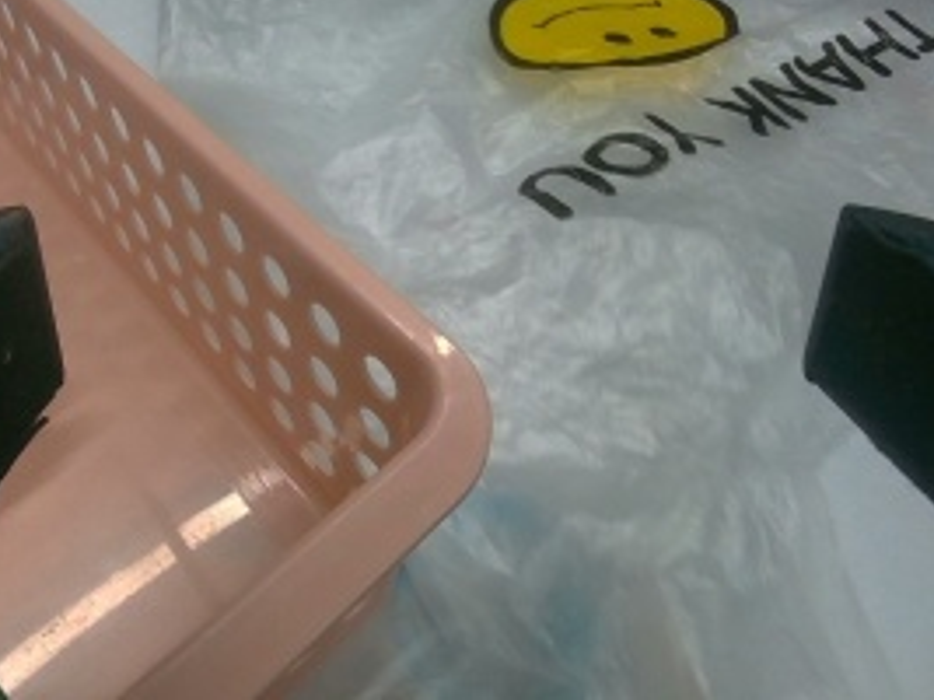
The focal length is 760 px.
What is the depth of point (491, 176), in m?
0.27
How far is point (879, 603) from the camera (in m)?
0.18
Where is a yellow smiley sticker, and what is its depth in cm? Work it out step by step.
Pixel: (620, 22)
Edge pixels: (491, 22), (736, 22)
Span in the image = 736 - 491 = 245 px
Real span ≈ 11.3 cm
Distance = focal length · real span / span in the image = 760 · 11.3 / 245 = 35.1 cm
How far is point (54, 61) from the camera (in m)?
0.19
